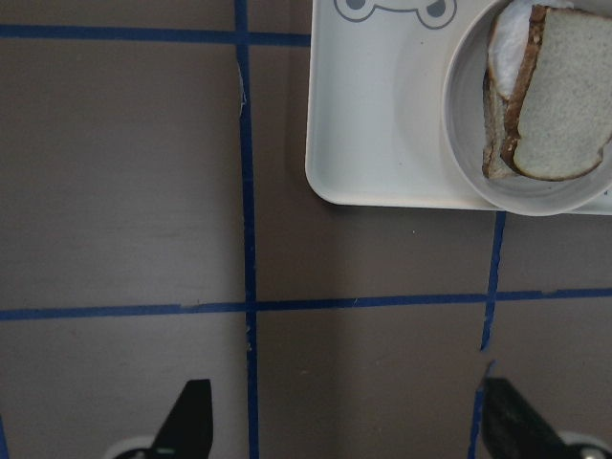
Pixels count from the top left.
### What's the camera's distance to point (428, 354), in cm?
I'd say 44.9 centimetres.

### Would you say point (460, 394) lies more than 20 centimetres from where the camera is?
yes

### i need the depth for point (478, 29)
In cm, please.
Depth: 36.1 centimetres.

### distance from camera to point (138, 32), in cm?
35.2 centimetres.

